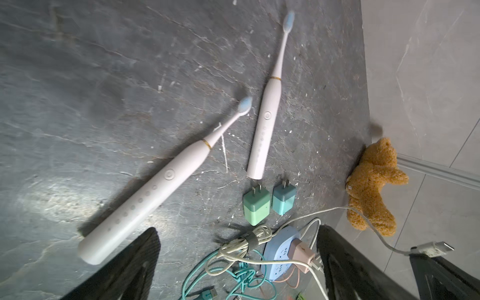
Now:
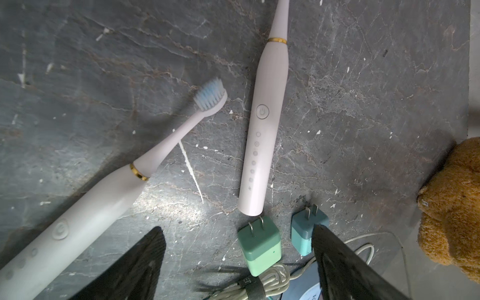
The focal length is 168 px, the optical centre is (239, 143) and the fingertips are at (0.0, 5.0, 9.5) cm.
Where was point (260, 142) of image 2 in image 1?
[265, 132]
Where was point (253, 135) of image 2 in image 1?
[261, 128]
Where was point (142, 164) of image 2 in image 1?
[208, 140]
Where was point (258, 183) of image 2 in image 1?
[261, 158]
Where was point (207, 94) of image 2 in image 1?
[245, 103]
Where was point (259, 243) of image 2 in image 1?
[258, 199]
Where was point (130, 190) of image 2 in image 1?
[204, 154]
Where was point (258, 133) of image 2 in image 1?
[264, 127]
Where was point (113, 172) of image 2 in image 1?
[193, 144]
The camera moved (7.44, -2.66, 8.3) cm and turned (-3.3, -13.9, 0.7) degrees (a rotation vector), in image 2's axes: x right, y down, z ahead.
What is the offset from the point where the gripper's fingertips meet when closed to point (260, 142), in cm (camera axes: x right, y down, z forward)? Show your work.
Match in image 1: (265, 132)
Lens distortion: small
Corrected for the turn = (265, 132) rotated by (3.3, 13.9, -0.7) degrees = (309, 120)
Disparity in x = 309 − 260 = 49 px
Pixels from centre = 309 − 239 = 70 px
Depth = (focal length × move right − pixels from centre × move ahead) ÷ disparity = (168 × 7.44 − 70 × 8.3) ÷ 49 = (1249.92 − 581) ÷ 49 = 668.92 ÷ 49 = 13.7 cm
Right of the camera = (x − centre x) × depth ÷ focal length = (260 − 239) × 13.7 ÷ 168 = 1.7 cm
Down from the camera = (y − centre y) × depth ÷ focal length = (142 − 143) × 13.7 ÷ 168 = -0.1 cm
Offset = (right, down, depth) − fingertips = (1.7, -0.1, 13.7) − (0.0, 5.0, 9.5) = (1.7, -5.1, 4.2) cm
Between the fingers? no
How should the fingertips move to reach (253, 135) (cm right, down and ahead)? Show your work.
Match in image 1: (261, 128)
Lens distortion: small
Corrected for the turn = (261, 128) rotated by (3.3, 13.9, -0.7) degrees = (305, 116)
Disparity in x = 305 − 253 = 52 px
Pixels from centre = 305 − 239 = 66 px
Depth = (focal length × move right − pixels from centre × move ahead) ÷ disparity = (168 × 7.44 − 66 × 8.3) ÷ 52 = (1249.92 − 547.8) ÷ 52 = 702.12 ÷ 52 = 13.5 cm
Right of the camera = (x − centre x) × depth ÷ focal length = (253 − 239) × 13.5 ÷ 168 = 1.1 cm
Down from the camera = (y − centre y) × depth ÷ focal length = (135 − 143) × 13.5 ÷ 168 = -0.6 cm
Offset = (right, down, depth) − fingertips = (1.1, -0.6, 13.5) − (0.0, 5.0, 9.5) = (1.1, -5.6, 4.0) cm
Between the fingers? no
